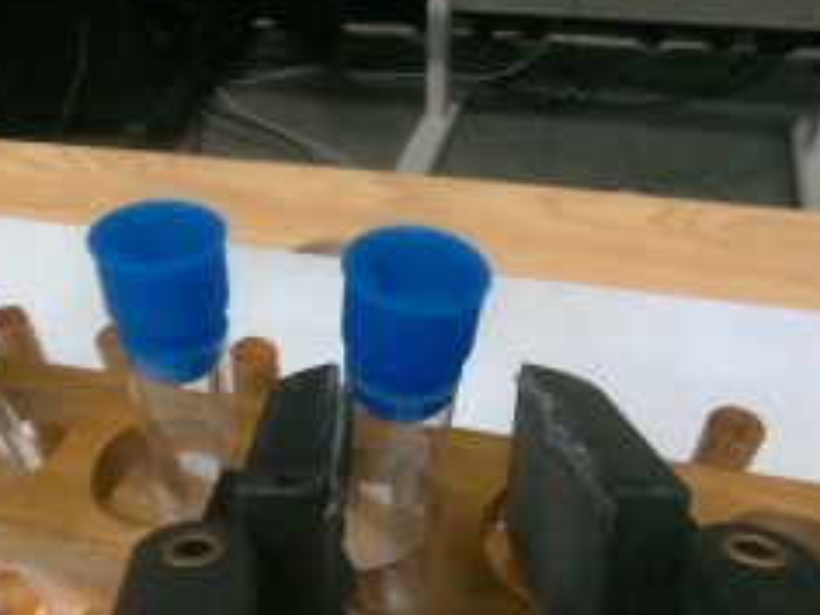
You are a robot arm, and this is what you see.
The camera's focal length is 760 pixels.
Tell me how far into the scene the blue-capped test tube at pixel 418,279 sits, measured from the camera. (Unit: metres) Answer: 0.075
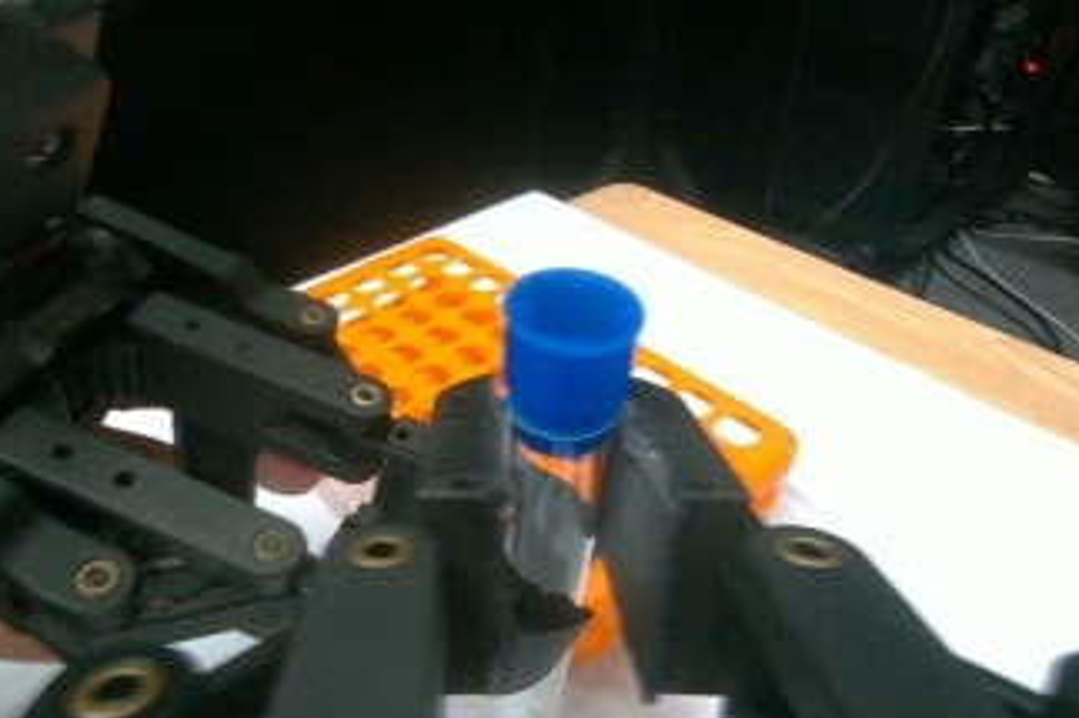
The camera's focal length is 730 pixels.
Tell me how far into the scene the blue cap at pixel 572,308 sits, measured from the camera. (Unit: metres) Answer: 0.073
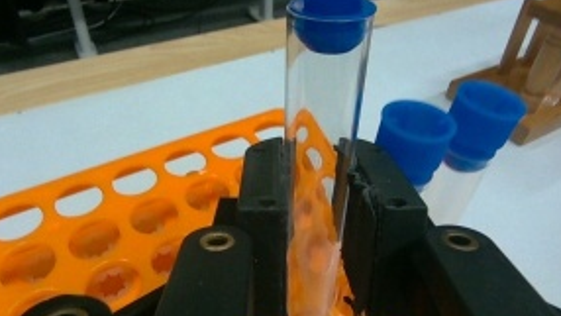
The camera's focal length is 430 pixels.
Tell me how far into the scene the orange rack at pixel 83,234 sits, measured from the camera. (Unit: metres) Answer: 0.155
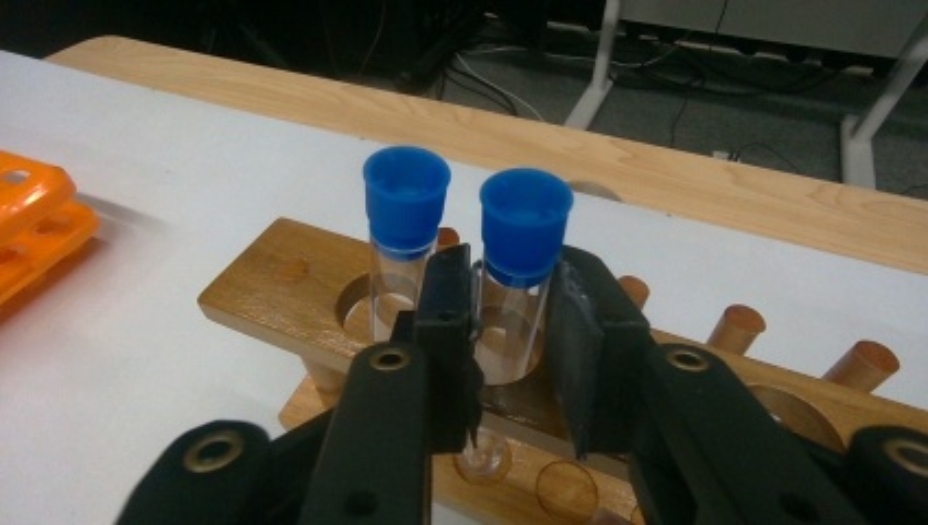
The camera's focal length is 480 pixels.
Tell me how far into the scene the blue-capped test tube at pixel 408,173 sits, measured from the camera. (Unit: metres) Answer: 0.091
